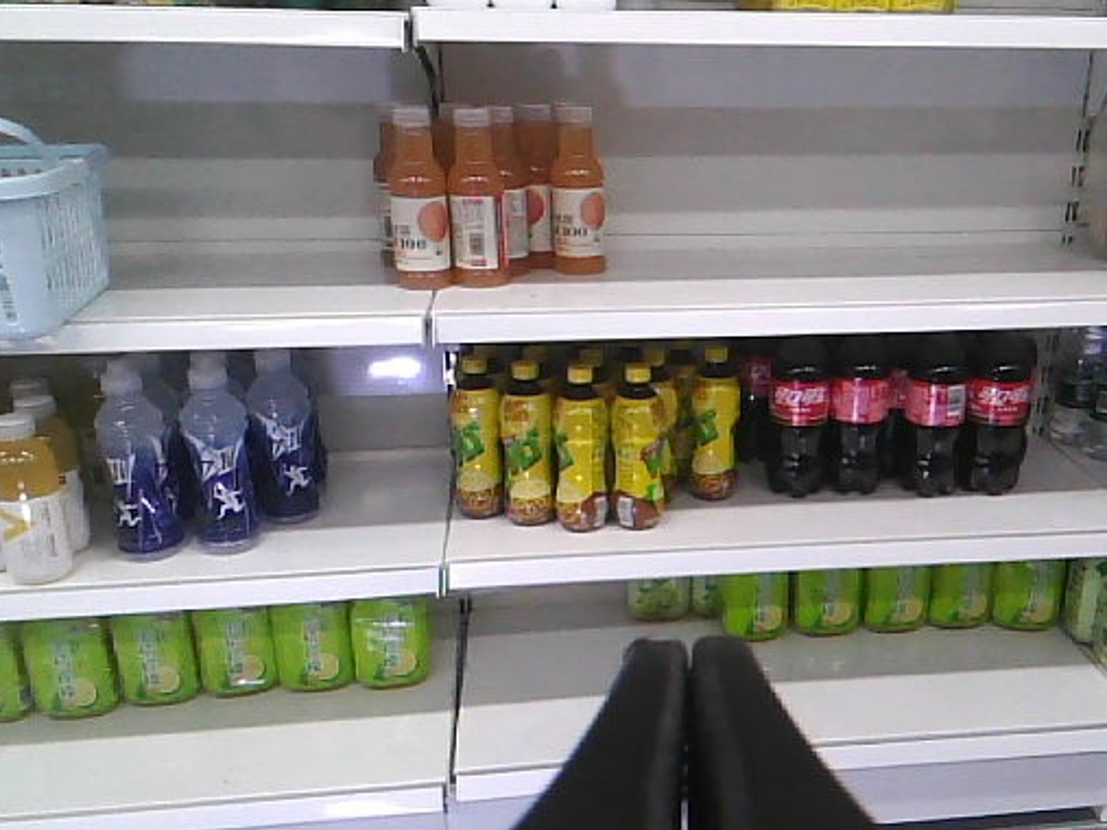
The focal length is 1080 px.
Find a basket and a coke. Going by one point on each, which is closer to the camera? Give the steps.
Basket: at (49, 263), depth ≈ 101.8 cm
Coke: at (802, 357), depth ≈ 138.5 cm
Depths: 101.8 < 138.5
Closer: basket
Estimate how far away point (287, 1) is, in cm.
127.3
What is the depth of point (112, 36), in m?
0.99
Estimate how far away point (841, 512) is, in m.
1.40
